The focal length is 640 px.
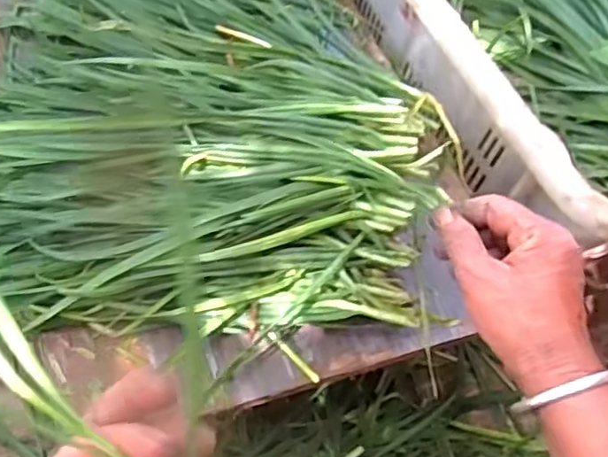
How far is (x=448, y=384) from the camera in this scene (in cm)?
81.4

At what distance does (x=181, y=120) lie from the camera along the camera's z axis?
1.724ft

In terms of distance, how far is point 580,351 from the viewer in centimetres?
39.0

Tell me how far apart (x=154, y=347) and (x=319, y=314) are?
5.46 inches

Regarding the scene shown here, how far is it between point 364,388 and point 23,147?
0.475 meters

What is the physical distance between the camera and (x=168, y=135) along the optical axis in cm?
52.6

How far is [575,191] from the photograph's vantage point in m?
0.563

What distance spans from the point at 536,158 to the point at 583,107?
0.104 meters

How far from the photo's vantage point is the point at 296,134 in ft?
1.633

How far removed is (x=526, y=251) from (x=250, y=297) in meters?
0.200

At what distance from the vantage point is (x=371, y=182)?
49.0cm

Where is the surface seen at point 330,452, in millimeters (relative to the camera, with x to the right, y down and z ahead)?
(23, 239, 694)

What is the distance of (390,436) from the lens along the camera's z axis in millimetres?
742

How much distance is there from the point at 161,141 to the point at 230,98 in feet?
0.225

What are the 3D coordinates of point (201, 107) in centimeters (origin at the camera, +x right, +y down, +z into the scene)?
(-8.9, -10.1, 52.4)

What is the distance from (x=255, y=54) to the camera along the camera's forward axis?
0.581m

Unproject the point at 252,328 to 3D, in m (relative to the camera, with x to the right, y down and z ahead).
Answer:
(-0.044, 0.080, 0.511)

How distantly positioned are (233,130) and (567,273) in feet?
0.857
